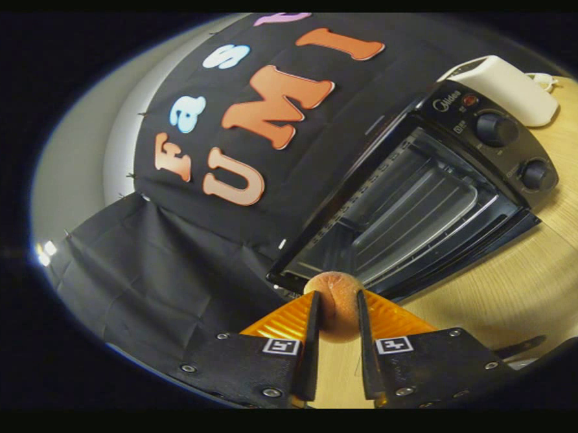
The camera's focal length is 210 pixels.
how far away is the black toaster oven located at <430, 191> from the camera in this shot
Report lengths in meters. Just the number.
0.239

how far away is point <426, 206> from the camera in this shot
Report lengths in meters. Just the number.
0.236

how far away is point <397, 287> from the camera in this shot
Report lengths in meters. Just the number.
0.242

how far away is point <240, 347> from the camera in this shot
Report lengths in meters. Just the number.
0.072

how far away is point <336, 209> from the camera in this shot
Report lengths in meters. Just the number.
0.212

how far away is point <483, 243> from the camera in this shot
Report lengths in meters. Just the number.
0.146

